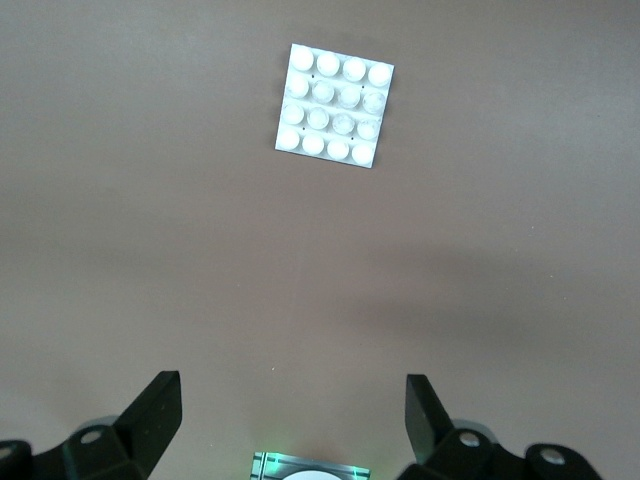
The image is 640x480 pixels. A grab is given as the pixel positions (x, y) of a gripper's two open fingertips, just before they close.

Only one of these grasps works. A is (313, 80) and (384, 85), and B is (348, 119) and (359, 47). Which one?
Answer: B

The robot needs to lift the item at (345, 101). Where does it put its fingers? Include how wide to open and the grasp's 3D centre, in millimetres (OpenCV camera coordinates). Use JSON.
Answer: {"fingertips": [[340, 119], [354, 44]], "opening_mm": 90, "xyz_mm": [31, -197, 477]}

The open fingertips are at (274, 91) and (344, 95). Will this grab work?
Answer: No

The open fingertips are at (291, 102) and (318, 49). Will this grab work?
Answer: No

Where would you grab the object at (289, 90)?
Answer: [[303, 108], [313, 42]]

